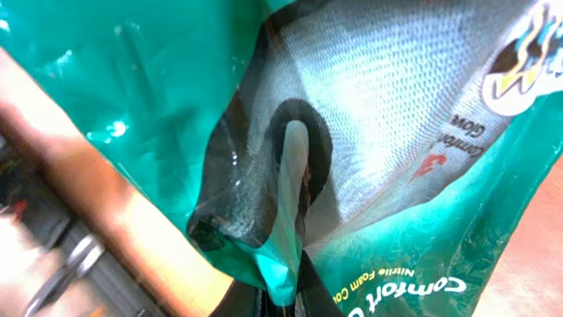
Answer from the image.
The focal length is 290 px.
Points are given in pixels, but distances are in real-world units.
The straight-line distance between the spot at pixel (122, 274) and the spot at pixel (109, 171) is 12.2 cm.
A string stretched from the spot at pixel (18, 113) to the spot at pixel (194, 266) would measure 30.5 cm.
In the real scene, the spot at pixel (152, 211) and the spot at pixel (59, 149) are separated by 15.2 cm, point to point.
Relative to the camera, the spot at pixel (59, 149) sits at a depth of 35.3 cm.
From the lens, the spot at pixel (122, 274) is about 33.2 cm away.
